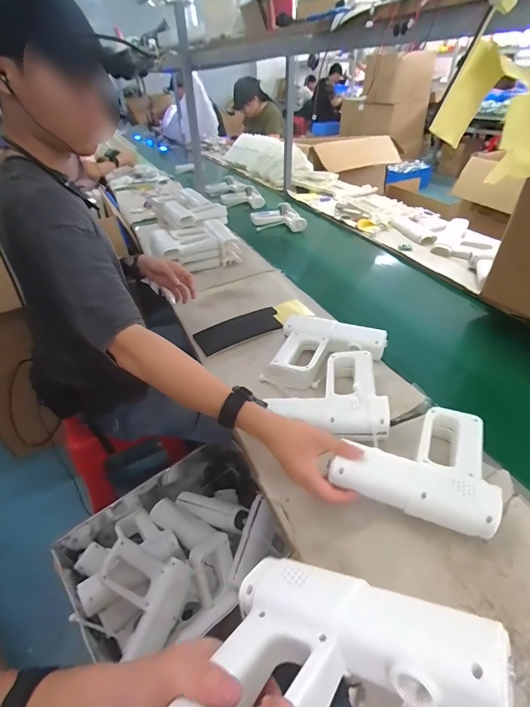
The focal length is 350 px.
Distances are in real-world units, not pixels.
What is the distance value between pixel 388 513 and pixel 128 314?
1.674ft

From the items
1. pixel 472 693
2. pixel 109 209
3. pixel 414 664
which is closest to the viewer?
pixel 472 693

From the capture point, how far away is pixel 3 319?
1.09 metres

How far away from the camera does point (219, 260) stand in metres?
1.16

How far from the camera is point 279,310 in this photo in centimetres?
91.6

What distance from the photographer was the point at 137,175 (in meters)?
2.35

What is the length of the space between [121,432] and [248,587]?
2.172ft

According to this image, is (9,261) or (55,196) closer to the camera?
(55,196)

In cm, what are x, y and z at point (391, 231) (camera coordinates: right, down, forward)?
(46.1, -44.8, 129.8)

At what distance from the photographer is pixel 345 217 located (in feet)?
4.74

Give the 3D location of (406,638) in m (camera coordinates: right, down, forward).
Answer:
(0.103, 0.207, 0.258)

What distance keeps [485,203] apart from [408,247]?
0.84 m

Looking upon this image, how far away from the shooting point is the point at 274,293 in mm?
1018

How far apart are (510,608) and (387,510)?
15.9 centimetres

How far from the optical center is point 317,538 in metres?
0.47

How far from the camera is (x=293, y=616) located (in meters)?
0.30

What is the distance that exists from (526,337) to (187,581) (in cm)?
98.5

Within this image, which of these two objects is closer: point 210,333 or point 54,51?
point 54,51

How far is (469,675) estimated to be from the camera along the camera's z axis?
23.1 cm

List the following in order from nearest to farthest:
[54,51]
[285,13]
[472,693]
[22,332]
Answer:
[472,693] < [54,51] < [285,13] < [22,332]

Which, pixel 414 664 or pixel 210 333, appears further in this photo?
pixel 210 333

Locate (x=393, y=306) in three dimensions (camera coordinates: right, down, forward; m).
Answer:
(0.569, -0.207, 1.566)

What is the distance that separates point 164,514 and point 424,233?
1204mm
